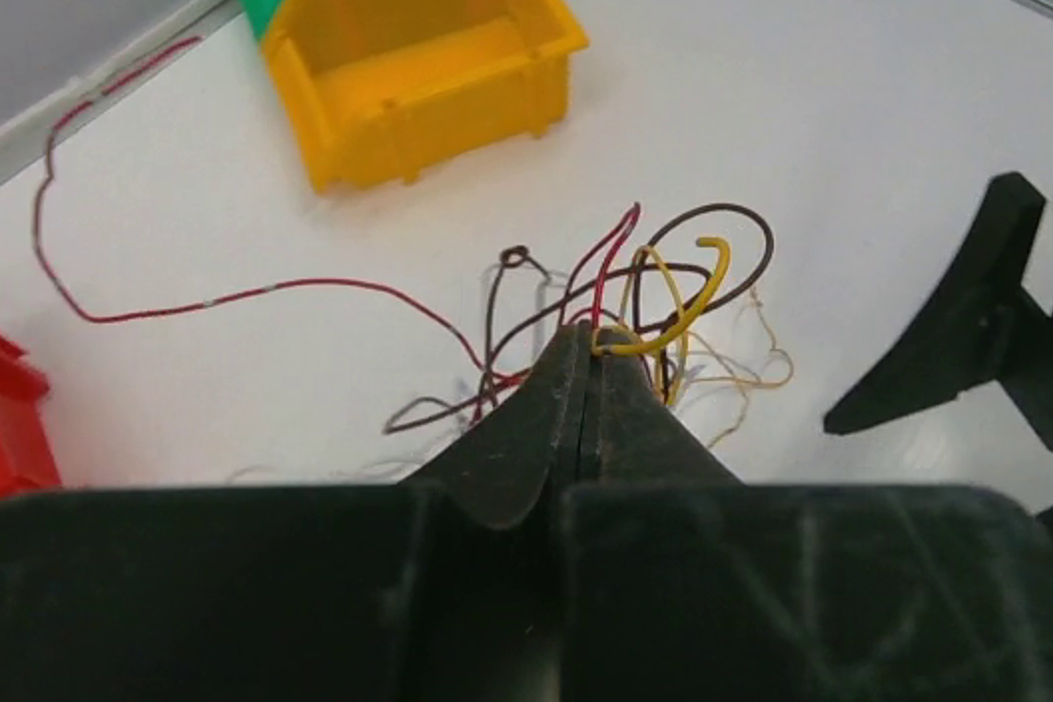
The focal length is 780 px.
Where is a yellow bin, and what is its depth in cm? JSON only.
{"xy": [413, 54], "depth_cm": 54.4}
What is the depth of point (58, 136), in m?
0.502
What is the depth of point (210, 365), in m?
0.427
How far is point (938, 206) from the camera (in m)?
0.520
